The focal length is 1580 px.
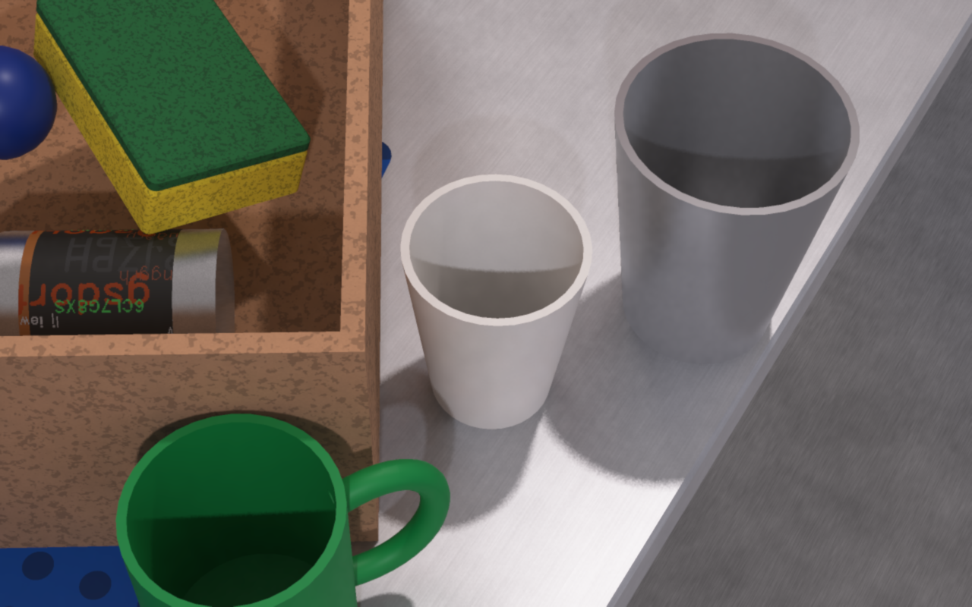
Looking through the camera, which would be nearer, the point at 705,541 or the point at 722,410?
the point at 722,410

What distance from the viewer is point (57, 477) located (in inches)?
20.40

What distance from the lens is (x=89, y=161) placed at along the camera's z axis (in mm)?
658

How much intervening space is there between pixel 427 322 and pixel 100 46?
16.4cm

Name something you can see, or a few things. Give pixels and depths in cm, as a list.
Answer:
- sponge (171,106): 57.2 cm
- mug (260,518): 53.3 cm

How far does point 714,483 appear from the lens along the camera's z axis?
1.55 metres

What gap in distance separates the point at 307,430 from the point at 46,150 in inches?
9.10

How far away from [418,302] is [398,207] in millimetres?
125

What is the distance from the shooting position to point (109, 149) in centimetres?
57.1

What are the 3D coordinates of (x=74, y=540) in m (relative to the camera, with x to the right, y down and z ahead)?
(-0.144, 0.083, 0.554)

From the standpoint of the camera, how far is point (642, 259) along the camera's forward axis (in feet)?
1.86

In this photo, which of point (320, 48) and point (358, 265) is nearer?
point (358, 265)

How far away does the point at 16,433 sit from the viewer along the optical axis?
0.49m

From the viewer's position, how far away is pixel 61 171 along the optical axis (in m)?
0.66

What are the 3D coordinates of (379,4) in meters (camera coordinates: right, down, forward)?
(-0.044, -0.124, 0.659)

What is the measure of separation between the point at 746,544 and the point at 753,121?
0.98 metres

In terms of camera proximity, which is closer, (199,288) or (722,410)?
(199,288)

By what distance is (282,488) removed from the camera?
51.3 centimetres
